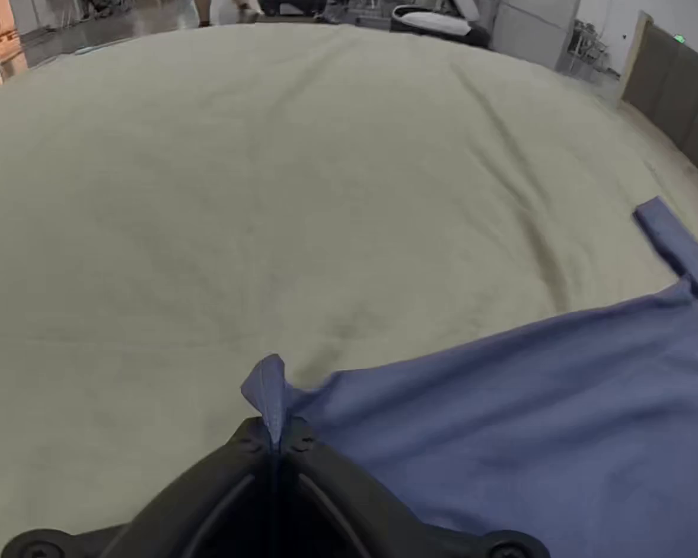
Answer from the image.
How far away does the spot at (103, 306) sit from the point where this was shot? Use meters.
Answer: Roughly 0.145 m.
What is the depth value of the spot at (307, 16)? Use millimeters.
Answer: About 2728 mm from the camera.
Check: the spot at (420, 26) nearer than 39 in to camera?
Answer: no
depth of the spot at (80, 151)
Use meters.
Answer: I'd estimate 0.229 m.
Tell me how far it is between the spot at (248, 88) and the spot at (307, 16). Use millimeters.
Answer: Somewhere around 3420 mm.
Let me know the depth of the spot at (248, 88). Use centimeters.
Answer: About 33.2 cm from the camera.
